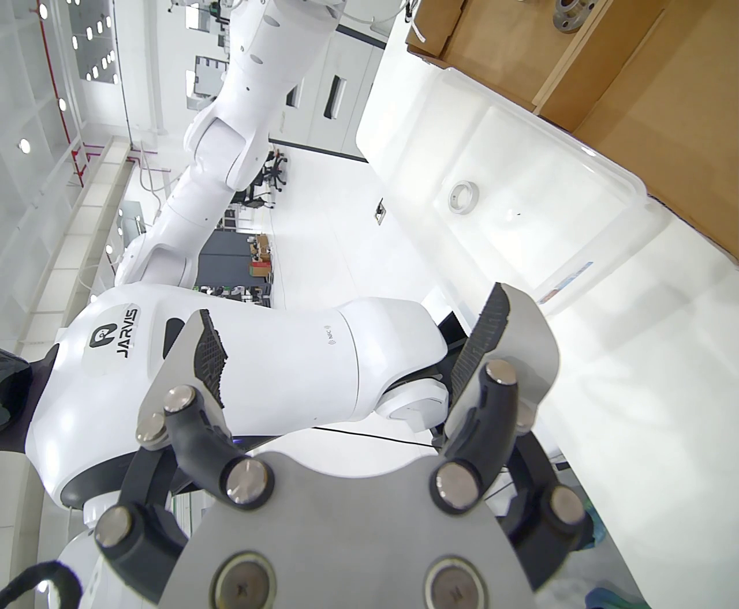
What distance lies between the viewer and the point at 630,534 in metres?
0.24

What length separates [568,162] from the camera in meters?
0.29

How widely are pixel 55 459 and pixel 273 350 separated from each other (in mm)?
268

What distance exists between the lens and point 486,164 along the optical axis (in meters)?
0.39

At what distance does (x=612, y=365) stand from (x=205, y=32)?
575.5 cm

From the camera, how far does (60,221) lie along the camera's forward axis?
4016 mm

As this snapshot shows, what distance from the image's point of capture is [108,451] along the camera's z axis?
0.29 meters

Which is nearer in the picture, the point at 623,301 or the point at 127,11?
the point at 623,301

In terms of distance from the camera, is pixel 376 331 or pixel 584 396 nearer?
pixel 584 396

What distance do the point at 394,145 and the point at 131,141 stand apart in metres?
6.32

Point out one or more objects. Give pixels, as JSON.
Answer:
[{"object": "clear tub", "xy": [519, 248]}]

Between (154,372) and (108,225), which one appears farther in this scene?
(108,225)

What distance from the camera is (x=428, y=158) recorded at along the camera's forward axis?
0.43 metres

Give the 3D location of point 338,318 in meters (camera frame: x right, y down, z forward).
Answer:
(-0.031, 0.044, 0.517)

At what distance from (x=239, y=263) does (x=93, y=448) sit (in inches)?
166.07

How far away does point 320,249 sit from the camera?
301.5 cm

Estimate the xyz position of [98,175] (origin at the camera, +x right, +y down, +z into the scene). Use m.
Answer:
(-4.301, -2.022, 4.486)

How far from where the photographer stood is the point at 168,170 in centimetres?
519.7
